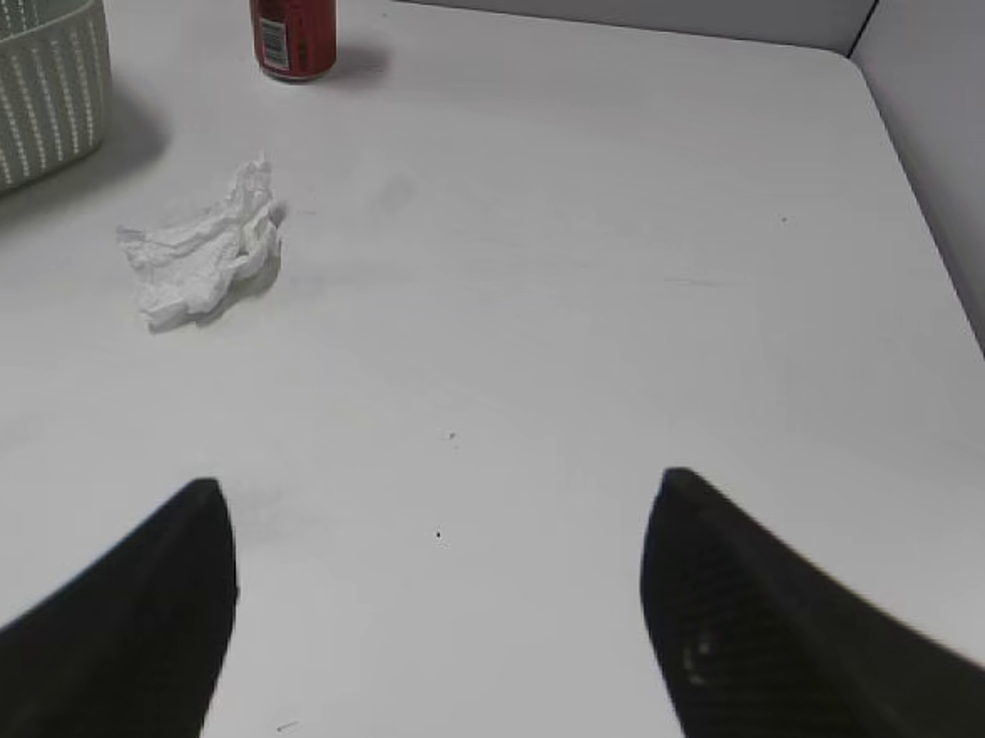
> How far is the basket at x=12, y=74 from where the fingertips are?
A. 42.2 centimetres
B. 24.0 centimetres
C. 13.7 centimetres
A
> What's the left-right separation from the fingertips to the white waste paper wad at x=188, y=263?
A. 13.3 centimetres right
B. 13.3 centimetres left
B
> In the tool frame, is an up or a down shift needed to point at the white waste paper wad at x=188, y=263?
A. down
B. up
A
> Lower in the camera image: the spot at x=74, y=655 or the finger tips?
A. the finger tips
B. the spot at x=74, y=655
B
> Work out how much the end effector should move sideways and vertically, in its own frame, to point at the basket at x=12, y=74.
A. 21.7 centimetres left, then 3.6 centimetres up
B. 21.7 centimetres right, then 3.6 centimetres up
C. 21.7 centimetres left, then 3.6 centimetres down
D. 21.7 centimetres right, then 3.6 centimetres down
A
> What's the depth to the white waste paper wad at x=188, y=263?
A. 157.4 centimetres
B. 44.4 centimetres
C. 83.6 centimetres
B
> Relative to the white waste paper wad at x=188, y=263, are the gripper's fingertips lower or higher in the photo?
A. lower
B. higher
A
